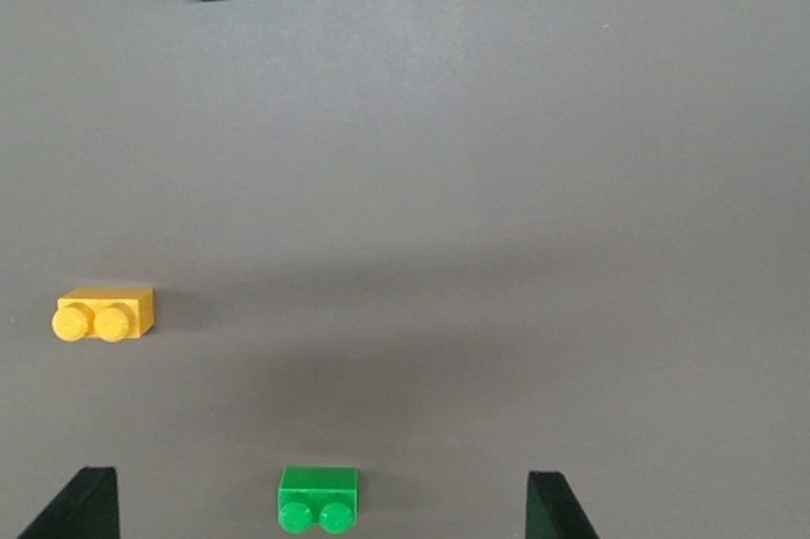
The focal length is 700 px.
Prompt: To set a block down between the green brick near 323,498 and the yellow block near 104,317 in the image, which side of the yellow block near 104,317 should it go on, left or right?
Response: Right

Prompt: From the camera's view, is it untrue that the yellow block near 104,317 is not to the right of the green brick near 323,498?
Response: No

Prompt: When a scanner sweeps this picture from top to bottom, does it reach the green brick near 323,498 earlier than the yellow block near 104,317?
Response: No

Prompt: Suppose the picture is drawn on a screen starting at its bottom row. Which shows up first, the green brick near 323,498 or the yellow block near 104,317?
Response: The green brick

